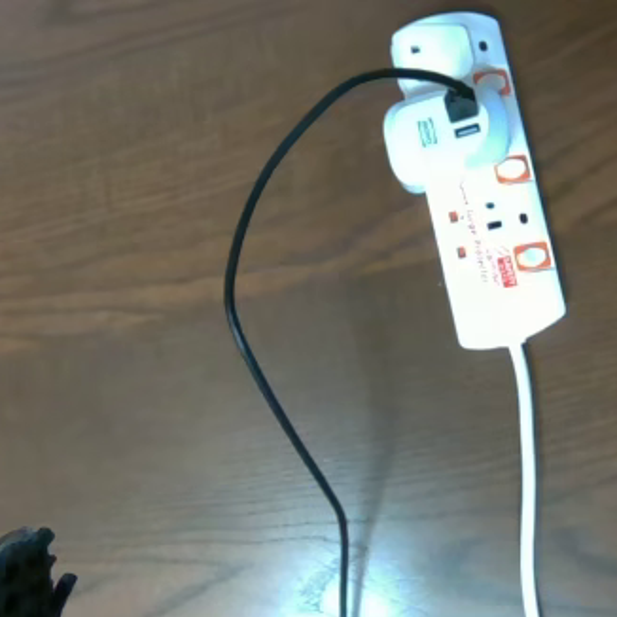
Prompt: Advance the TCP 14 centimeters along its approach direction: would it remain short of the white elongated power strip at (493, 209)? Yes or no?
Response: yes

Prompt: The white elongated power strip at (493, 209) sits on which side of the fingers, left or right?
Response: right

